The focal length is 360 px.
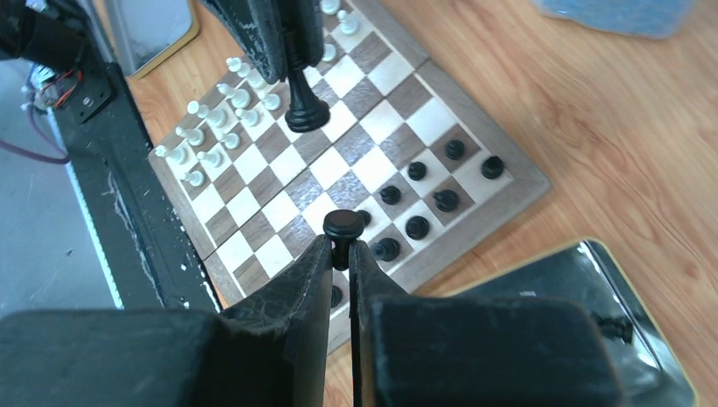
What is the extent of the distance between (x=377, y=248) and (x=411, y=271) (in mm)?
34

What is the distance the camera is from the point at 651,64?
27.4cm

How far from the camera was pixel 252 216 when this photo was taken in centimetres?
34.8

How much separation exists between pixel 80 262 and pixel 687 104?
2.090 ft

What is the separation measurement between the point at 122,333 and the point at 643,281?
1.085 ft

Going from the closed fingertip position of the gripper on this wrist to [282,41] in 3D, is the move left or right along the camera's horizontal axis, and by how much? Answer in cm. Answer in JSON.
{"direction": "left", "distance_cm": 1.9}

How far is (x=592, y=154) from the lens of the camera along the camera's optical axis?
282mm

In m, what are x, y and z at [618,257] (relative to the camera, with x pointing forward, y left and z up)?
(0.270, -0.197, -0.042)

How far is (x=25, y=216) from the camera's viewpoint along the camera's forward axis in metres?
0.496

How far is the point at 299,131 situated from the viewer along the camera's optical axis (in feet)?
0.490

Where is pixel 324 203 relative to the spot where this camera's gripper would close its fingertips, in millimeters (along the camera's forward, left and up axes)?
(176, 21, 17)

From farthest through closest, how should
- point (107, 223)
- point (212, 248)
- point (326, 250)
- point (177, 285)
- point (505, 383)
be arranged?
point (107, 223), point (177, 285), point (212, 248), point (326, 250), point (505, 383)

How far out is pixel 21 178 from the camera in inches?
20.00

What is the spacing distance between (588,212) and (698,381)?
0.131 meters

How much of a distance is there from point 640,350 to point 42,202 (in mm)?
676

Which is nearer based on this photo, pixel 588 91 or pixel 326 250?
pixel 326 250

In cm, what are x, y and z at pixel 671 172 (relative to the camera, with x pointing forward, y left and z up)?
(26.4, -23.2, 2.1)

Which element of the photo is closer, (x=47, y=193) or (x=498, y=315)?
(x=498, y=315)

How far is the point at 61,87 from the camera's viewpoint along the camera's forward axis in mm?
487

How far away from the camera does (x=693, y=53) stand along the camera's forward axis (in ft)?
0.874

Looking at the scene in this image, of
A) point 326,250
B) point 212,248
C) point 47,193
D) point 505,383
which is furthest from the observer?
point 47,193

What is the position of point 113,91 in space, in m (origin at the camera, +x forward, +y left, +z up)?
(0.460, 0.309, 0.140)

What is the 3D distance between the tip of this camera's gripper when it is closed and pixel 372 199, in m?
0.164

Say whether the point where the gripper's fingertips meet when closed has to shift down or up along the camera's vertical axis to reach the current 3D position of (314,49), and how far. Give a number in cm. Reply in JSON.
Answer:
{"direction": "up", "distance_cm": 7.3}

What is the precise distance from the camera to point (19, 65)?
0.533 m

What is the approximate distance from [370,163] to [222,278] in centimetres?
18.3

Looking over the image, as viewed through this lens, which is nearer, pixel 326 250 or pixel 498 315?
pixel 498 315
